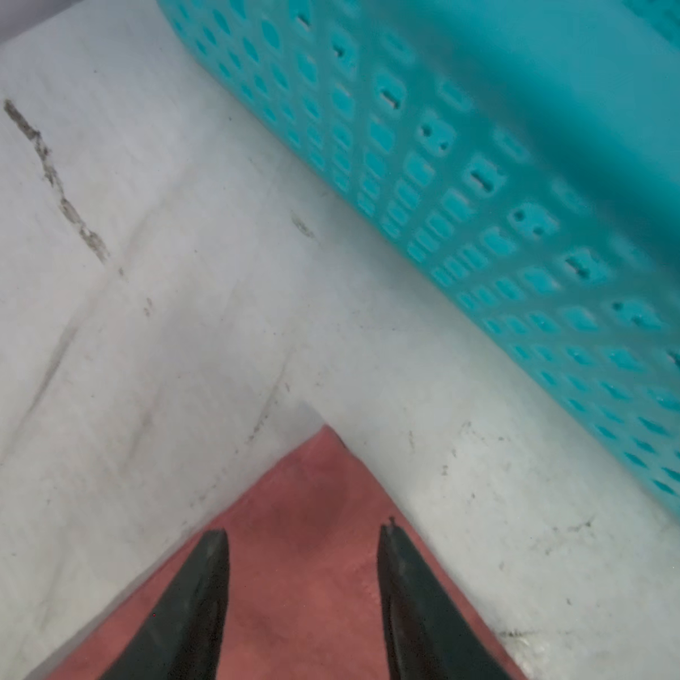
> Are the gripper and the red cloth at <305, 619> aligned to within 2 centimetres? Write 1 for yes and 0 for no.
0
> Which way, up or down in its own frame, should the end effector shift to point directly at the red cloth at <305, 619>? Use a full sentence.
In the gripper's frame, the vertical direction toward the red cloth at <305, 619> is down.
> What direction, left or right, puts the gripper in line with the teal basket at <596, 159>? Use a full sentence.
Relative to my fingers, the teal basket at <596, 159> is on my right.
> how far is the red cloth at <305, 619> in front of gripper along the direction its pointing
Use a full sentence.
Measured along the approach axis, the fingertips are short of the red cloth at <305, 619> by 0.7 centimetres.
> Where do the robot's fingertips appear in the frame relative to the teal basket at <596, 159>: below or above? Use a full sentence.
The robot's fingertips appear below the teal basket at <596, 159> in the frame.
